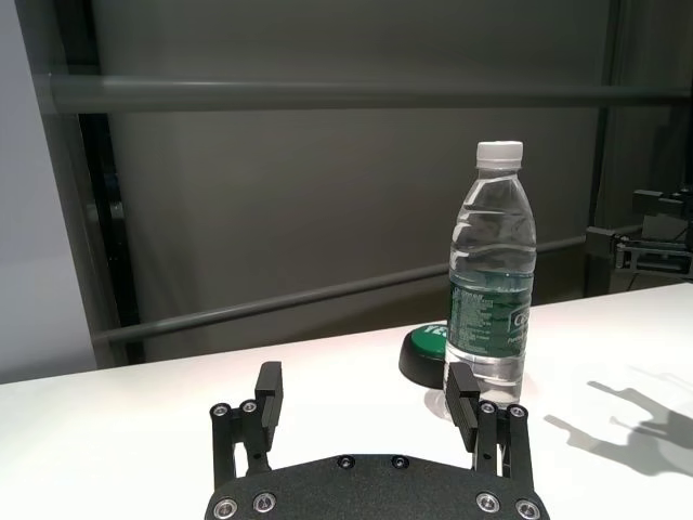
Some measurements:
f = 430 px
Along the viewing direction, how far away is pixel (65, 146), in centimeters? 52.7
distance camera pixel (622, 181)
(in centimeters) 135.2
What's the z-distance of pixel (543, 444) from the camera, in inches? 12.8
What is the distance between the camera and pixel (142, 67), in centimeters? 74.6
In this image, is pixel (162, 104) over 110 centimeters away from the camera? No.
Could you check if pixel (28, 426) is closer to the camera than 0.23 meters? No.
